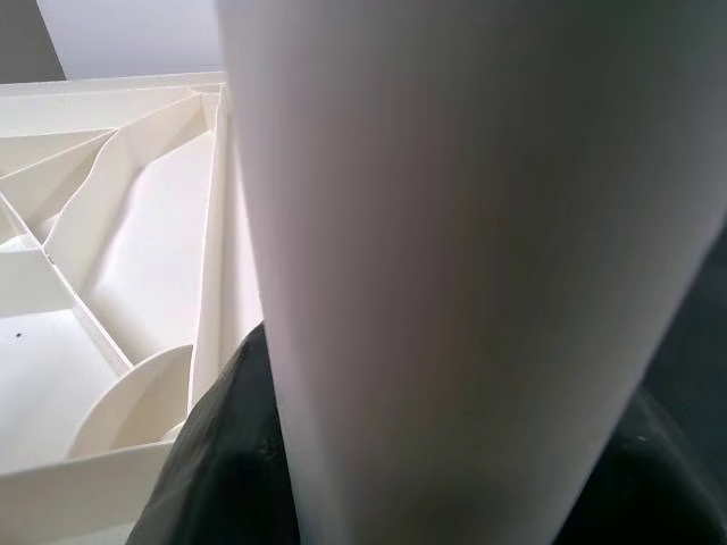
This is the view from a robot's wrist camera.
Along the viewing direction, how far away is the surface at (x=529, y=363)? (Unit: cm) 5.6 centimeters.
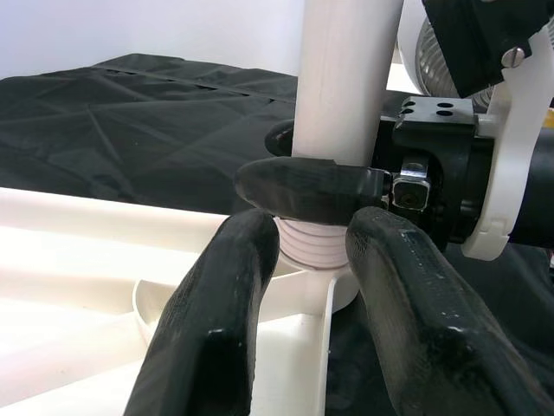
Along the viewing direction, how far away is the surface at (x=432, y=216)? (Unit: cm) 13.4 centimeters.
